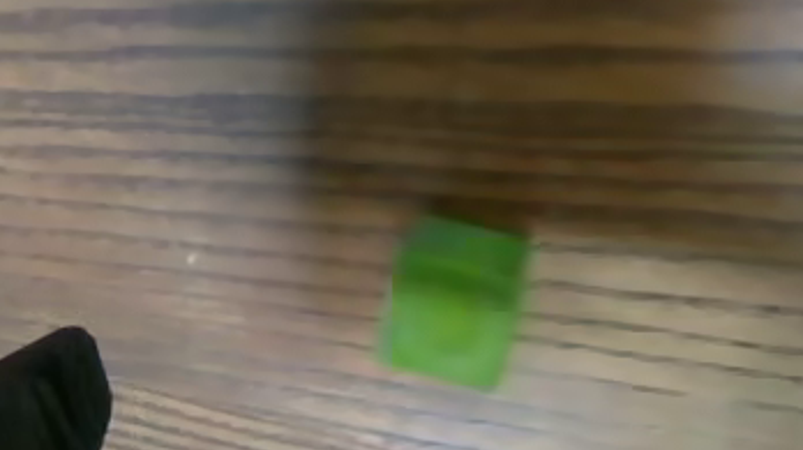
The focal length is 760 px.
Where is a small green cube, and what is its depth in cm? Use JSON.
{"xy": [455, 296], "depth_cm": 15.1}
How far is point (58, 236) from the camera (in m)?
0.195
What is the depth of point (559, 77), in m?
0.165
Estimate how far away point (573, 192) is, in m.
0.169
